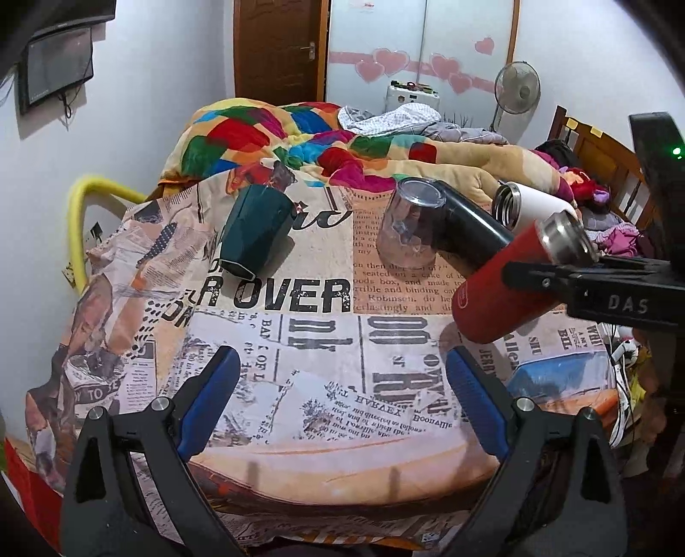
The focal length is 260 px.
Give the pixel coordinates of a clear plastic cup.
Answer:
[409, 227]

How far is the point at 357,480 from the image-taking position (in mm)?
150

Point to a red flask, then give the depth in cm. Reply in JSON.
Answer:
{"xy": [501, 291], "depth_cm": 15.7}

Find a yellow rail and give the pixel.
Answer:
(76, 221)

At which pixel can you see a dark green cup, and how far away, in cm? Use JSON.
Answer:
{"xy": [255, 232], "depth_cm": 24.4}

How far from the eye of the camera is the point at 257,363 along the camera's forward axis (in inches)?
8.26

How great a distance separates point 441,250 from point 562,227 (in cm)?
19.5

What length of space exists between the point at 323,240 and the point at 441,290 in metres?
0.148

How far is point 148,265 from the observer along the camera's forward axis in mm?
358

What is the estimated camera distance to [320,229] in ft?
1.079

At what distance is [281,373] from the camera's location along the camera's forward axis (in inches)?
8.11

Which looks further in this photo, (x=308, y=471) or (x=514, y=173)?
(x=514, y=173)

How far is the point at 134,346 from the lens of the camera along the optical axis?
0.270 m

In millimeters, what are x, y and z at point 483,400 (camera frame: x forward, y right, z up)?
(74, 48, -43)

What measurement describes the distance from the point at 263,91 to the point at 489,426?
9.551 feet

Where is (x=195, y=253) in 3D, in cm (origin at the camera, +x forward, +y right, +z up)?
(44.7, -28.2, 4.3)

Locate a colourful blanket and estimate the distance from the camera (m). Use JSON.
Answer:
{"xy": [300, 137], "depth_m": 0.775}

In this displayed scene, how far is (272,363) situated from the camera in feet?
0.692

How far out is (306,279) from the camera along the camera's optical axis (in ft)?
0.899

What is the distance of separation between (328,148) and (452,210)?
0.509 meters

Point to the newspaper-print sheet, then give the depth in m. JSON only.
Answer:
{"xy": [300, 386], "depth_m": 0.199}

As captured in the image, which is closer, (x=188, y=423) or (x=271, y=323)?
(x=188, y=423)

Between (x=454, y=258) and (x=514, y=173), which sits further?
(x=514, y=173)
